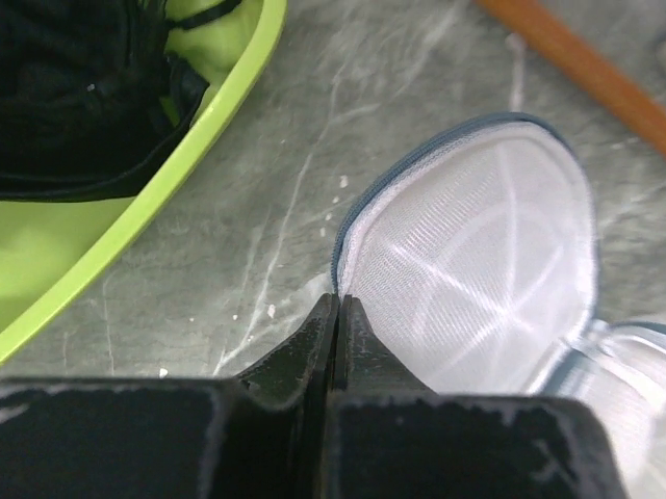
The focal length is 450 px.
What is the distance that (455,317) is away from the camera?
0.635 ft

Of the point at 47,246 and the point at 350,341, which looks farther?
the point at 47,246

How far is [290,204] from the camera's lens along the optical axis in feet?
0.829

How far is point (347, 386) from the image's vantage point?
78 millimetres

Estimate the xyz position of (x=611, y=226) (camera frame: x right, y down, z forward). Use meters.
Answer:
(0.174, -0.015, 0.268)

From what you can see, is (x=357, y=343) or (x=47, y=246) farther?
(x=47, y=246)

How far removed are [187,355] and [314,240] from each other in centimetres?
9.3

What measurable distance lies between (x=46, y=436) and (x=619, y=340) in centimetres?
26.0

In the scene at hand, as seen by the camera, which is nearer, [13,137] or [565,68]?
[13,137]

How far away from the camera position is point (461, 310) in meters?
0.194

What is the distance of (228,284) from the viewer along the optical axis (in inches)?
9.89

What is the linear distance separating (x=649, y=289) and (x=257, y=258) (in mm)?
244

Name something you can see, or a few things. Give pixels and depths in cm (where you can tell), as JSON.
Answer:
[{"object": "lid", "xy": [474, 250]}, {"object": "desk", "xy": [266, 188], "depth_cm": 25.1}]

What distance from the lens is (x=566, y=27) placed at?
24.1cm

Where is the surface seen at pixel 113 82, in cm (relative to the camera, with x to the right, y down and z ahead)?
(-8.8, -6.8, 18.7)

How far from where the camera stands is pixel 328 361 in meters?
0.095

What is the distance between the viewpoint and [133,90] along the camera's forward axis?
19.3cm

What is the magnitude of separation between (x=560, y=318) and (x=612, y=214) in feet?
0.311
